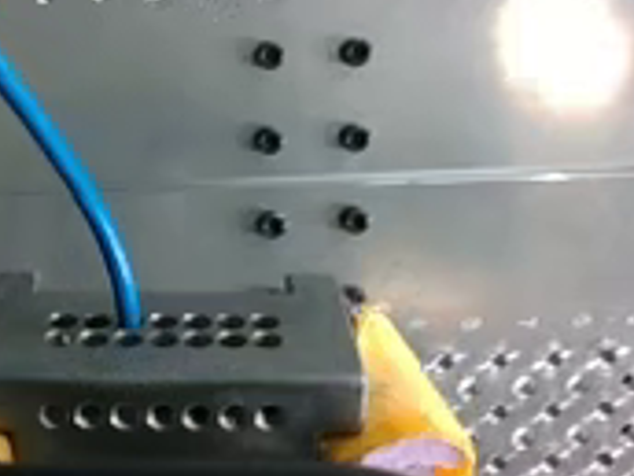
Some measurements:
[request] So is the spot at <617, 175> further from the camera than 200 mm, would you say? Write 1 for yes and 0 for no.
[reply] 1
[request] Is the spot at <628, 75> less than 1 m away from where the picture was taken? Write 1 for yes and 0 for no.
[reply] 1
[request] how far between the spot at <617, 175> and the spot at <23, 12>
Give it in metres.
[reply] ~0.219 m
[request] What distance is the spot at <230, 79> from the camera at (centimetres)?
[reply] ~39.1 cm
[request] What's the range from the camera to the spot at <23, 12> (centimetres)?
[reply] ~37.6 cm
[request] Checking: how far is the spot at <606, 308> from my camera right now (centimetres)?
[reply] ~42.9 cm
